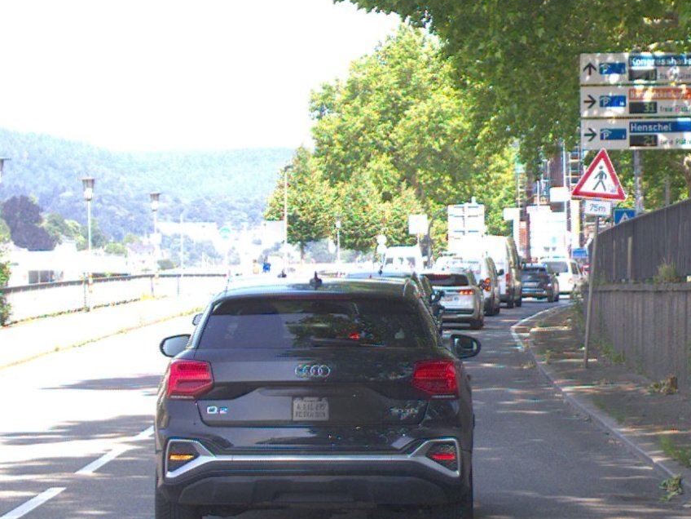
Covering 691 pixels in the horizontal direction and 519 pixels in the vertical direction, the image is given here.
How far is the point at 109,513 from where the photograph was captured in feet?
59.1

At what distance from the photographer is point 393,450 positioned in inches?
585

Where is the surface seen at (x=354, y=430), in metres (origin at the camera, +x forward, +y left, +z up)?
(14.89, -0.05, -0.90)

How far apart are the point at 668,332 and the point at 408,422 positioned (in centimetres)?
2361

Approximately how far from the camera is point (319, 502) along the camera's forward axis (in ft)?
49.1

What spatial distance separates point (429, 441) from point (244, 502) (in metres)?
1.04

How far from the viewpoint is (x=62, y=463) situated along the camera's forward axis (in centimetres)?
2303

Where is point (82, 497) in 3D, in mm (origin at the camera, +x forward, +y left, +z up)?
(19398, 1821, -1638)

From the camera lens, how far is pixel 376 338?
49.0 ft

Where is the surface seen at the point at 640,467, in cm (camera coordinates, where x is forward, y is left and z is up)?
(2238, -237, -166)

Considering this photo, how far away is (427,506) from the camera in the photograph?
14.9 m

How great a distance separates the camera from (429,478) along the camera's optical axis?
14.8m

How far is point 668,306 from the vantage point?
124 feet

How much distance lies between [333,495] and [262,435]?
0.49m

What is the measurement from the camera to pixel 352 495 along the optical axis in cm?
1484
